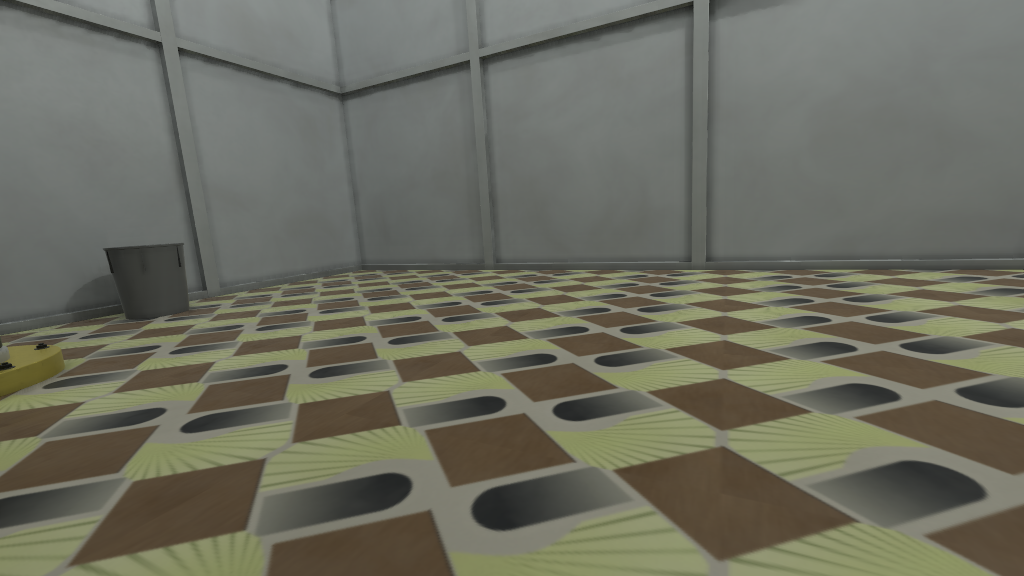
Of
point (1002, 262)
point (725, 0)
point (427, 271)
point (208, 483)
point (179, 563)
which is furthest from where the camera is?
point (427, 271)

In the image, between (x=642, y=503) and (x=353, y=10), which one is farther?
(x=353, y=10)

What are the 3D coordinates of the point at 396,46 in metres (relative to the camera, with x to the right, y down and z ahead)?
(-0.680, -1.421, 2.496)

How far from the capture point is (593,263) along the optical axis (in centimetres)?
215.7

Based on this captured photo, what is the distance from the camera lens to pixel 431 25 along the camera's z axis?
2.370 m

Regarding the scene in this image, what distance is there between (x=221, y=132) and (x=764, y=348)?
8.128ft

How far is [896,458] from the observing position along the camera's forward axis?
1.537 ft

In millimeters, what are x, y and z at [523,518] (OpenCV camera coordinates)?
(11, 224, 412)

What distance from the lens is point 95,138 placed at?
66.24 inches

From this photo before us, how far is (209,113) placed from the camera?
2.050m

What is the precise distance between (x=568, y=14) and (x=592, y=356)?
1869 mm

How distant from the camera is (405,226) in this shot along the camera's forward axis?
8.851 feet

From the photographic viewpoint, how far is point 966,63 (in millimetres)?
1476

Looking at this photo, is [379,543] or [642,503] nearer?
[379,543]

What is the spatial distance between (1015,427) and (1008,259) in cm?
152.2

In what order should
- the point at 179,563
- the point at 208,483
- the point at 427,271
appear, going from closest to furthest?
the point at 179,563 → the point at 208,483 → the point at 427,271

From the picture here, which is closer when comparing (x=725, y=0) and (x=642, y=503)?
(x=642, y=503)

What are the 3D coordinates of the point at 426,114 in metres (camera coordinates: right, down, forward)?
(-0.501, -1.017, 2.485)

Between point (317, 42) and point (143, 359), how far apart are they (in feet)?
7.490

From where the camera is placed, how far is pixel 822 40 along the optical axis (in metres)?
1.636

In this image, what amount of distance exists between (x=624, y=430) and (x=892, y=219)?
69.19 inches

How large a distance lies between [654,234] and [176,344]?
187.3 cm

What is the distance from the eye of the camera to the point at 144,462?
22.03 inches
